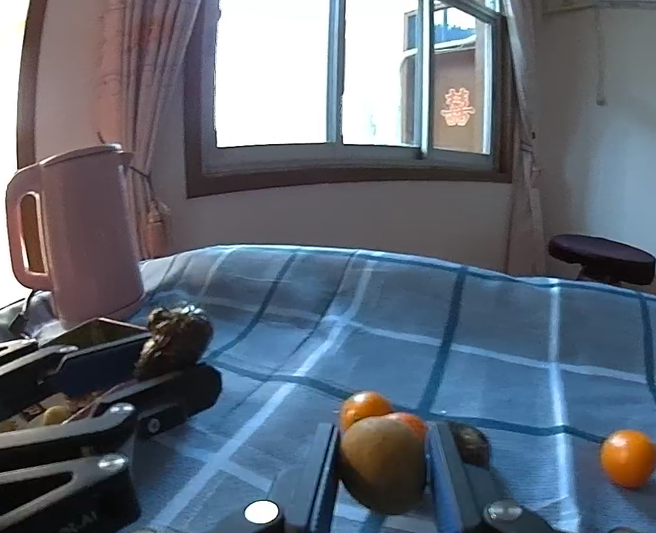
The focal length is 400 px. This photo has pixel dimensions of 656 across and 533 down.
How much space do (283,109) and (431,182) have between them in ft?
2.618

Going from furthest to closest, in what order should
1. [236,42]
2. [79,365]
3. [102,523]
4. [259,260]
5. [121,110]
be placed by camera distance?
[236,42] > [121,110] > [259,260] > [79,365] > [102,523]

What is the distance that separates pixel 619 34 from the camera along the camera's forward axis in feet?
5.490

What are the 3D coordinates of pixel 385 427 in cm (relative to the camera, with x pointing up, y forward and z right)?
(-4.4, 10.2, 1.5)

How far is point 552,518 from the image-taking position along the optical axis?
15.5 centimetres

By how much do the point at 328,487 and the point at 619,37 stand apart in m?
2.806

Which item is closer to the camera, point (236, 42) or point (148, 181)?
point (148, 181)

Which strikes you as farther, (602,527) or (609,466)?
(609,466)

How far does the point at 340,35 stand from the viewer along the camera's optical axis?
1.480 metres

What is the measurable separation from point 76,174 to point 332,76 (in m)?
1.327

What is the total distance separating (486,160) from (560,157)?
22.57 inches

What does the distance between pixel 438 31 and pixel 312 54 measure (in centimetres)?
81.7

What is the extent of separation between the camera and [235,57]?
1306mm

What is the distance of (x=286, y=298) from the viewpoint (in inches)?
17.94

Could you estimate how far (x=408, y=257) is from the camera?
0.457m

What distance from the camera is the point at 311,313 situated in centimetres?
43.1

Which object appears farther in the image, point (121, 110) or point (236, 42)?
point (236, 42)

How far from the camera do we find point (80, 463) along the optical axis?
3.13 inches

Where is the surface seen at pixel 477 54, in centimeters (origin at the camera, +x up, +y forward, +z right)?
(134.0, 208.5, 84.6)

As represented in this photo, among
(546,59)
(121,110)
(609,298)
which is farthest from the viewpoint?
(546,59)

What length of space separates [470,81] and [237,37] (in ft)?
4.703

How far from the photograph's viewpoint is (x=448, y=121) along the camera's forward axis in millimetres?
2060

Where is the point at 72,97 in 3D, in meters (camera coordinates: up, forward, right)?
(0.532, 0.943, -0.768)
